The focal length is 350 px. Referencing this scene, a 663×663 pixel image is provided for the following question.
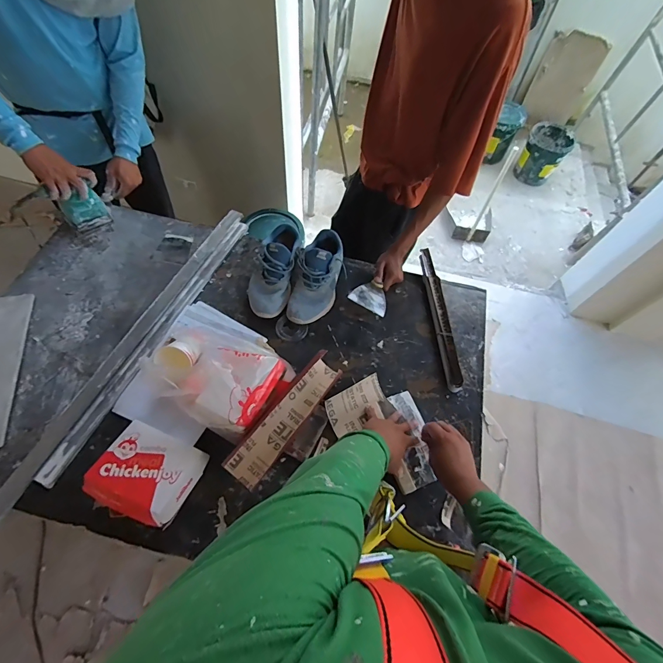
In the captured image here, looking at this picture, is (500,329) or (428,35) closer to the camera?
(428,35)

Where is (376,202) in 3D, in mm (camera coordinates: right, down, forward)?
(144, -410, 1111)

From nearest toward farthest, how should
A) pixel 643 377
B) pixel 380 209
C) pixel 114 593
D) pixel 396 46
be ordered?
pixel 396 46
pixel 380 209
pixel 114 593
pixel 643 377

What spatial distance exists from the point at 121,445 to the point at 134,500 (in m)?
0.10

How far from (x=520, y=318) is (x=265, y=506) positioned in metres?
1.93

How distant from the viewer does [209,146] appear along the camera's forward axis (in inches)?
60.95

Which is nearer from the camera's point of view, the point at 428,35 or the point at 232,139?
the point at 428,35

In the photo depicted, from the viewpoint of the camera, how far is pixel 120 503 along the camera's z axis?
0.61 meters

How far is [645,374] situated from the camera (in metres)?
1.74

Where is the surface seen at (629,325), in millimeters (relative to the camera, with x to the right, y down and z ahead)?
(1525, -28, 1785)

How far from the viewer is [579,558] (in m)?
1.32

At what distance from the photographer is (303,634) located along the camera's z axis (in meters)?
0.16

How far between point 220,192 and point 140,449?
1.39 m

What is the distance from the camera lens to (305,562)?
209 mm

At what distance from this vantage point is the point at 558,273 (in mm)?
2356

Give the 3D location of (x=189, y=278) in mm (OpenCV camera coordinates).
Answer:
(-373, -139, 919)

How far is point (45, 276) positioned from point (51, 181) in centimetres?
23.6

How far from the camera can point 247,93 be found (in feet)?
4.46

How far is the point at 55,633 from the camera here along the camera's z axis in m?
1.18

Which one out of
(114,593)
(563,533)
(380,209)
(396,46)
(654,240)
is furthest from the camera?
(654,240)

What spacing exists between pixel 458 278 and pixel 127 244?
1.61 metres

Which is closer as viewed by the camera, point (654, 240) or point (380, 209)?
point (380, 209)

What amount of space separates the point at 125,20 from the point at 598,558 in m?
2.33
